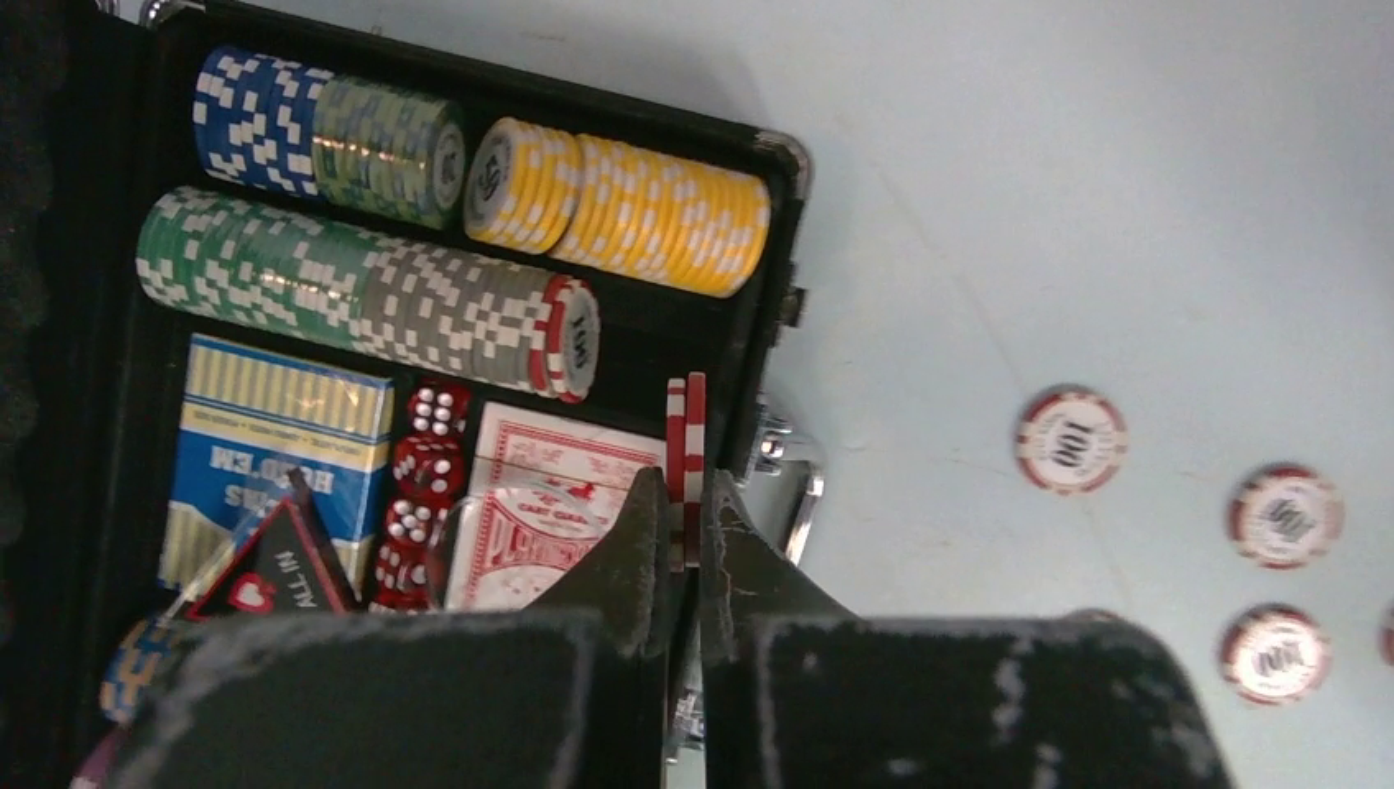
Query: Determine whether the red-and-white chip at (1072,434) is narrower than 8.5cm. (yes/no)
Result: Yes.
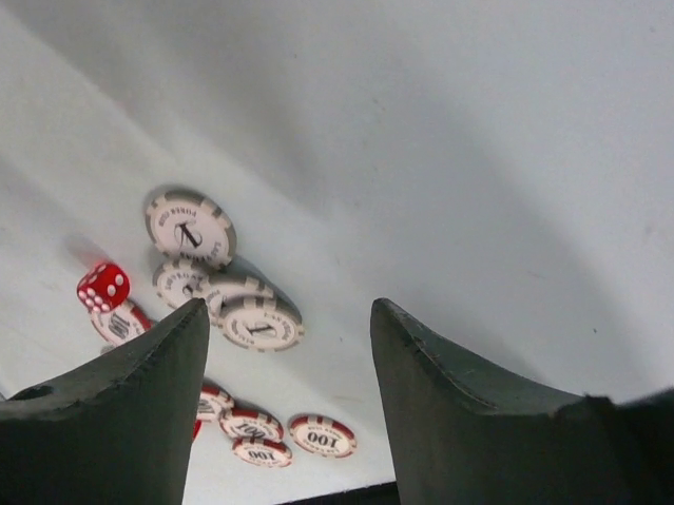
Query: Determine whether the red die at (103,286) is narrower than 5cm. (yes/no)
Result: Yes.
